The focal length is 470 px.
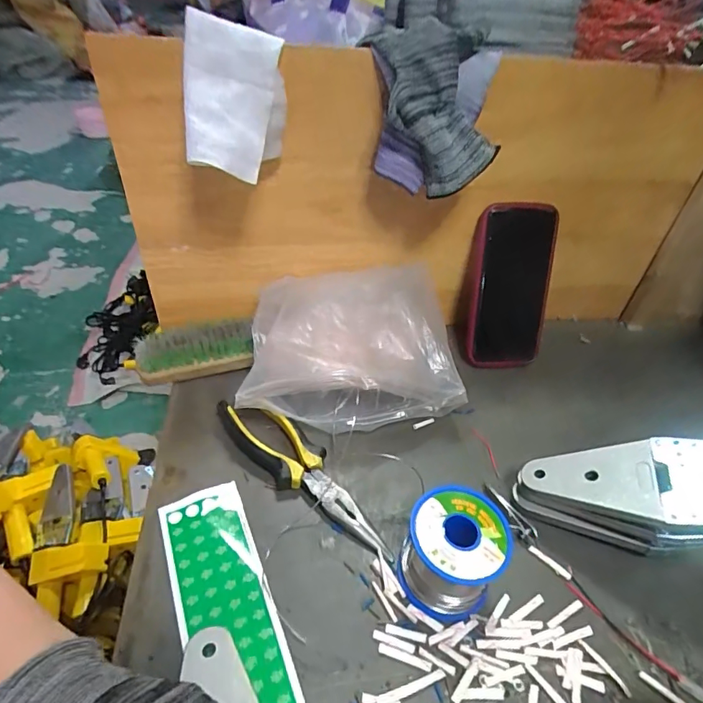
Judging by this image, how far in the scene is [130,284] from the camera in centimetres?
177.5

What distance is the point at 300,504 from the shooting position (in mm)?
378

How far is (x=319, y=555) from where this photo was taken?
0.349 metres

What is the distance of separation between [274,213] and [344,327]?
127 millimetres

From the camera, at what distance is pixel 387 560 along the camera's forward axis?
34.9 centimetres

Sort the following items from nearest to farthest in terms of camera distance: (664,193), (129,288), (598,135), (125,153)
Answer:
(125,153) → (598,135) → (664,193) → (129,288)

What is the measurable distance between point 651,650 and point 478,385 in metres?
0.252

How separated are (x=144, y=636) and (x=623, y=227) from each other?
1.925ft

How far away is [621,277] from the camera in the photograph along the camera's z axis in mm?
568

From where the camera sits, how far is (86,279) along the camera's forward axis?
79.97 inches

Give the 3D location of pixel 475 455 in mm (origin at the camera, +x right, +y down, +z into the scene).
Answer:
(114, 95, 430)

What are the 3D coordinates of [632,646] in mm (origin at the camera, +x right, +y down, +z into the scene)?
(191, 200, 318)

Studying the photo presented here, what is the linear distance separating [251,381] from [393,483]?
0.490ft

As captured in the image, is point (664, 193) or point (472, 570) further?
point (664, 193)

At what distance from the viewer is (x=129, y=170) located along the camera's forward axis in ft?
1.273

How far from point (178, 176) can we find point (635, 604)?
19.28 inches

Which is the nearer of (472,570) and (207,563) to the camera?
(472,570)

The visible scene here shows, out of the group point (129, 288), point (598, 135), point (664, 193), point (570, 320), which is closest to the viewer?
point (598, 135)

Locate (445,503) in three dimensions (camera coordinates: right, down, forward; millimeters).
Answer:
(65, 105, 323)

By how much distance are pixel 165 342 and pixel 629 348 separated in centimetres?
54.0

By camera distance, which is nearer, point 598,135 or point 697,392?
point 598,135

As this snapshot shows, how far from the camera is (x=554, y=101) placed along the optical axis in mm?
408

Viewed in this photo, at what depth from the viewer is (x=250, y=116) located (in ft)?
1.148
